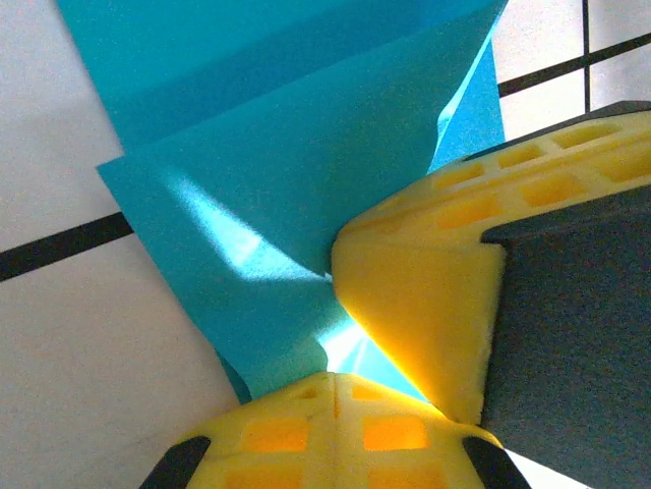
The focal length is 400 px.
Compute the depth of the spot at x=102, y=395 in camera coordinates. Use millimeters. No need to be exact. -> 67mm
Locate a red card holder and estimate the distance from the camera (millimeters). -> There isn't a red card holder in this view.
